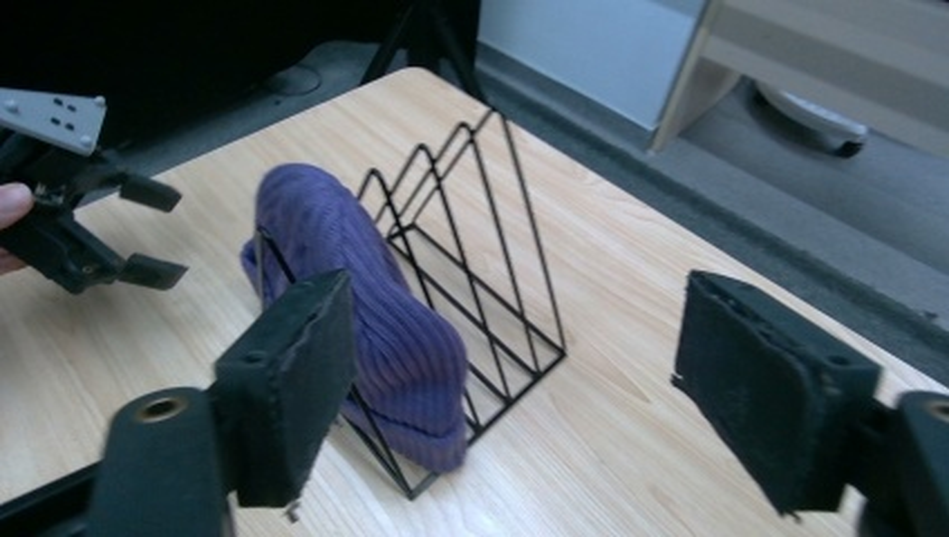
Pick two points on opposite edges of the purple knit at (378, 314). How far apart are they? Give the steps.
Actual size: about 19.4 cm
Opposite edges: (290, 165), (462, 455)
Apparent size = sqrt((462 - 290)^2 + (455 - 165)^2) = 337 px
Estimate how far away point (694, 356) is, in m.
0.094
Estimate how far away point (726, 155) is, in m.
1.515
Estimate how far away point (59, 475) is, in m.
0.311
